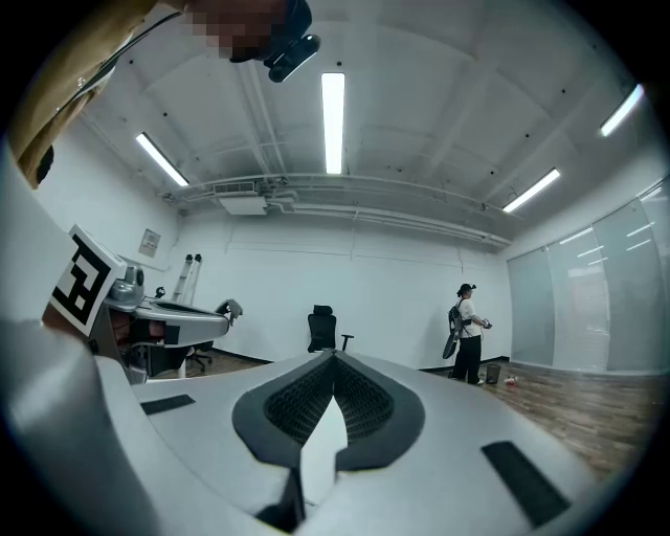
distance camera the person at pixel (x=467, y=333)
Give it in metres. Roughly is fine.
About 1.83 metres from the camera.
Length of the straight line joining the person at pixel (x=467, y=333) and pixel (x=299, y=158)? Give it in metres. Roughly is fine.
Just about 3.80 metres.
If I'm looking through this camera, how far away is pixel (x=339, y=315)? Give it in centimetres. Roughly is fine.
It's 252 centimetres away.
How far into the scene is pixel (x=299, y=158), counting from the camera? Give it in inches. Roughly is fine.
Roughly 90 inches.
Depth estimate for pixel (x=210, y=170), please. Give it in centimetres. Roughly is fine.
Approximately 222 centimetres.
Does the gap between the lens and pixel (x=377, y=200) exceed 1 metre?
yes
